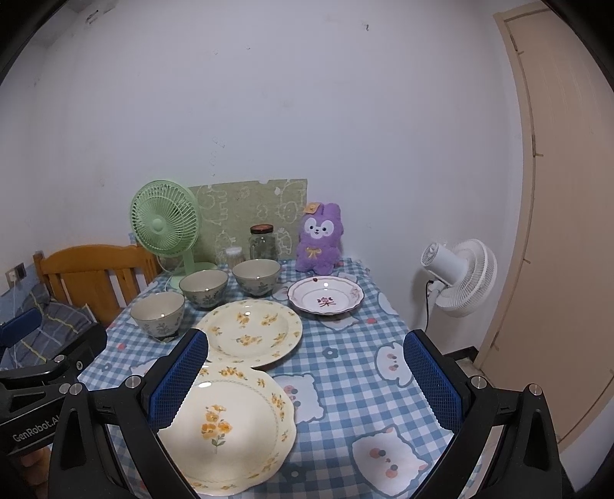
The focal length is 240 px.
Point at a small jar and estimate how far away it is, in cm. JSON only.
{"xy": [263, 245], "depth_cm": 70.3}
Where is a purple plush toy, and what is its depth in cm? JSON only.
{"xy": [321, 231], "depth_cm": 70.0}
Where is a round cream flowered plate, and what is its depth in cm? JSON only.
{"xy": [231, 435], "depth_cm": 23.9}
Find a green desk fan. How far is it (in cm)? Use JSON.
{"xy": [165, 217], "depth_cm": 51.1}
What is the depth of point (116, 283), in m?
0.780
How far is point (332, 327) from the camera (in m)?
0.477
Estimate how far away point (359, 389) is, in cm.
32.4
